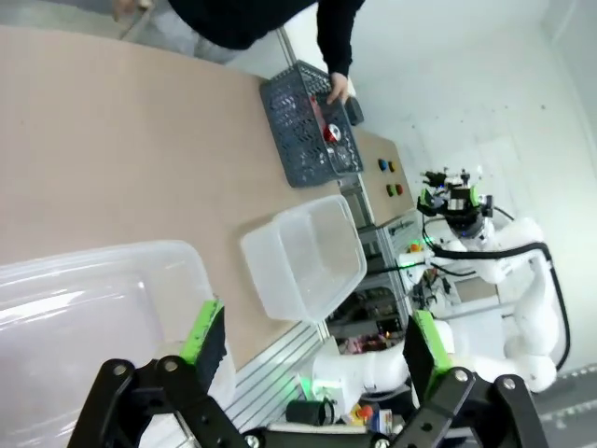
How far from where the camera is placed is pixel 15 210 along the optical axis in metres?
0.296

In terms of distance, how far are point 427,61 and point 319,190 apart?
2.815 m

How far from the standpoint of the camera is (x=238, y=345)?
21.35 inches

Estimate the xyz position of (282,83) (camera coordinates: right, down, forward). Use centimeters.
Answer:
(-3.8, -34.3, 75.0)

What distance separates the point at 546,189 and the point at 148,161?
3.241m

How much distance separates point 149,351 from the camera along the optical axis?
404 millimetres

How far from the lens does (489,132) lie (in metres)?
2.749

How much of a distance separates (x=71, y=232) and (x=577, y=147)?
356.6 cm

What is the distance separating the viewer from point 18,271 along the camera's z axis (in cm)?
27.9

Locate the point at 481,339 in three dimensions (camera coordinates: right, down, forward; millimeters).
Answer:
(1526, 918, 2429)

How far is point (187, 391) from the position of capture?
3.27 inches

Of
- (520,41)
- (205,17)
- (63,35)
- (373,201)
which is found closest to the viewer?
(63,35)

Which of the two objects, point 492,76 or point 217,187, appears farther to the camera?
point 492,76

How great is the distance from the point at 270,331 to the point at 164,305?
9.18 inches

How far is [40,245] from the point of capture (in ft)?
1.038

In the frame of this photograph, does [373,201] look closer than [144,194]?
No

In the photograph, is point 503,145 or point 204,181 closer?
point 204,181

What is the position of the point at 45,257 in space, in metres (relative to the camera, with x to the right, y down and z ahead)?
(-0.298, 0.033, 0.318)

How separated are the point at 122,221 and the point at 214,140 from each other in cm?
26.8

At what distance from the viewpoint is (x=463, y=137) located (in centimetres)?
288.9

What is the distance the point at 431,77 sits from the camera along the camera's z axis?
2930 mm

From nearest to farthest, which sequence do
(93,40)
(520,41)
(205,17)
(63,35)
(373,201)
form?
(63,35)
(93,40)
(205,17)
(373,201)
(520,41)

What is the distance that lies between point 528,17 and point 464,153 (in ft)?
5.155
